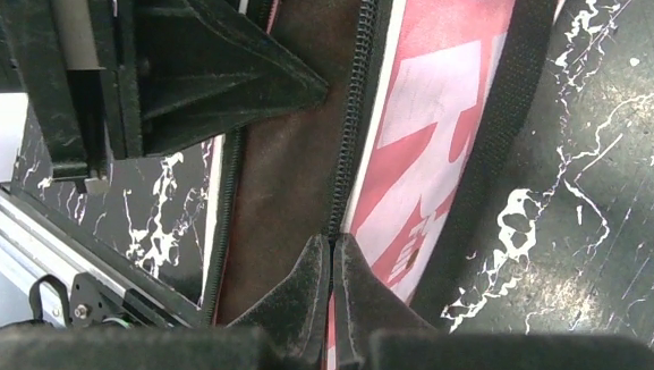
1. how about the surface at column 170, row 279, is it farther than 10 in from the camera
yes
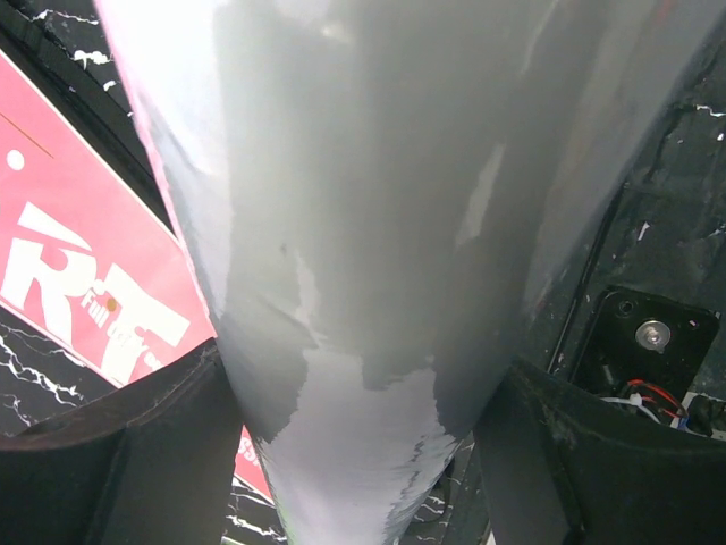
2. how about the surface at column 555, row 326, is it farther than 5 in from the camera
yes
